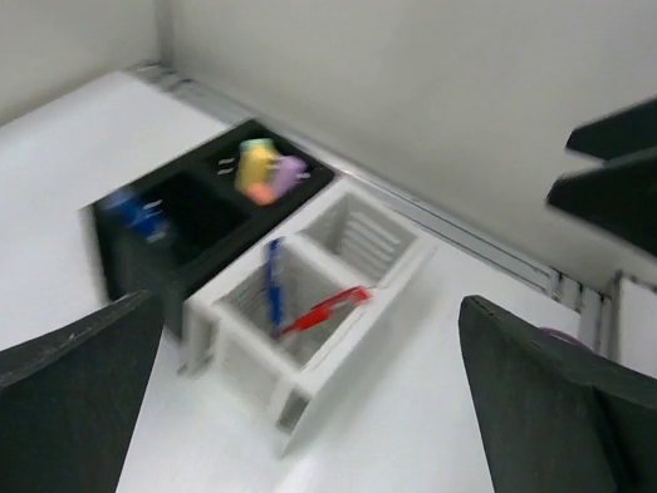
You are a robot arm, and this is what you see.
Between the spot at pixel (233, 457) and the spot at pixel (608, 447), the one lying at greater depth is the spot at pixel (233, 457).
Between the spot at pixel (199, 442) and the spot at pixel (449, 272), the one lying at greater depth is the spot at pixel (449, 272).
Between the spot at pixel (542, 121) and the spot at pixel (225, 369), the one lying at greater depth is the spot at pixel (542, 121).
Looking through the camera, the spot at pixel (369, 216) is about 43.9 centimeters away.
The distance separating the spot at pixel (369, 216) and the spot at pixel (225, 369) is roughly 17.9 centimeters.
